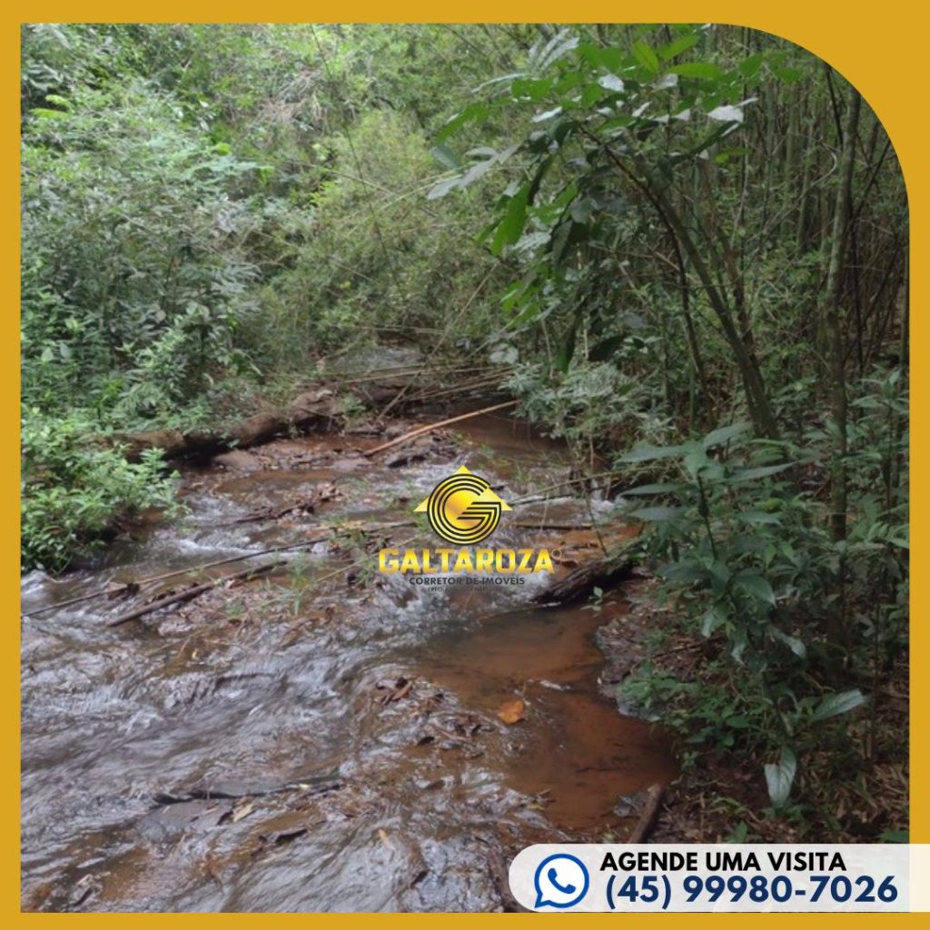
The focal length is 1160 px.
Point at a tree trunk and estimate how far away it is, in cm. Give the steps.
Position in the image: (836, 313)
Edges: (836, 537), (850, 86)
Size in pixels = √((850 − 836)² + (537 − 86)²) = 451 px
Actual size ≈ 183.7 cm
Depth = focal length × actual size / size in pixels = 1160 × 183.7 / 451 = 472.5 cm
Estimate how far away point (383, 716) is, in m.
5.690
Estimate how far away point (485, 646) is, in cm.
608.4
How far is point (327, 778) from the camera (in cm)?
522.0
